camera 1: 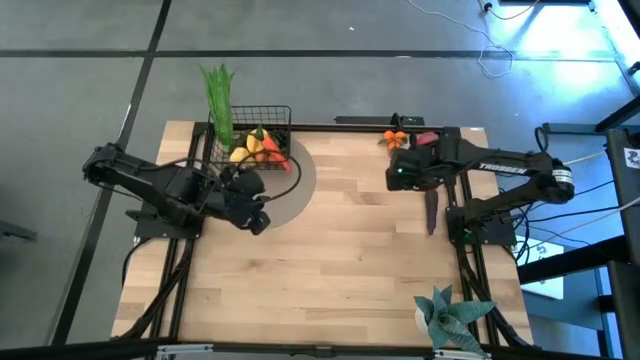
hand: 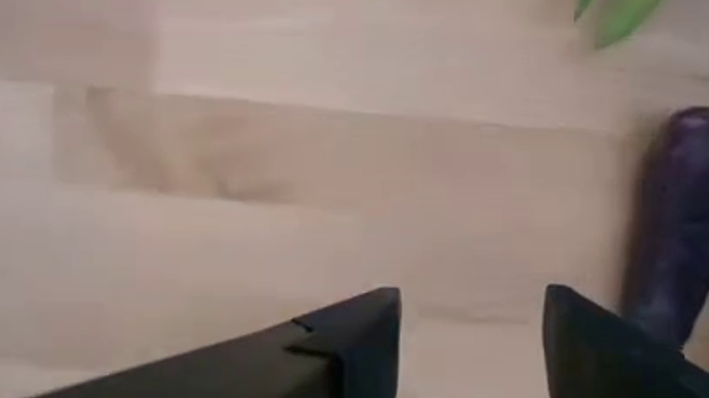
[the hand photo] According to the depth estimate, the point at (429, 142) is 0.26 m from the camera.
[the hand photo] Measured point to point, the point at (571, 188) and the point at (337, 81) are 0.12 m apart.
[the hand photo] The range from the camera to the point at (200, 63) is 0.27 m.
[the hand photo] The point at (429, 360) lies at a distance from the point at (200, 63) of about 0.17 m.
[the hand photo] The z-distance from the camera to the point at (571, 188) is 0.25 m.
